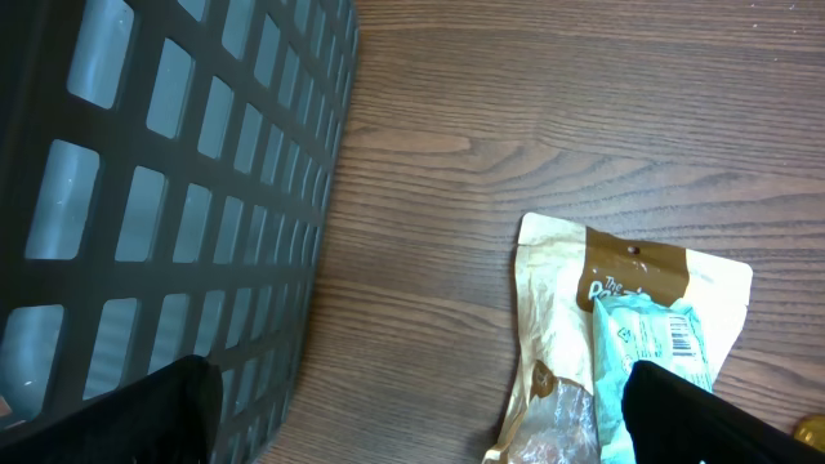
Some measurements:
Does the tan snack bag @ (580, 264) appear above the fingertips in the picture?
yes

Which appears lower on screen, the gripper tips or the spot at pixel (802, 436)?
the spot at pixel (802, 436)

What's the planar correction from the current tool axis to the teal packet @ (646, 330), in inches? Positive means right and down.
+5.4, +3.4

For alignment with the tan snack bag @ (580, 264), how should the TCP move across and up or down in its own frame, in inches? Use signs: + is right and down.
+4.3, +2.6

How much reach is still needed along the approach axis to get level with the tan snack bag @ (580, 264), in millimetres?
165

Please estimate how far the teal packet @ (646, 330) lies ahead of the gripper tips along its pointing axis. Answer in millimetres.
125

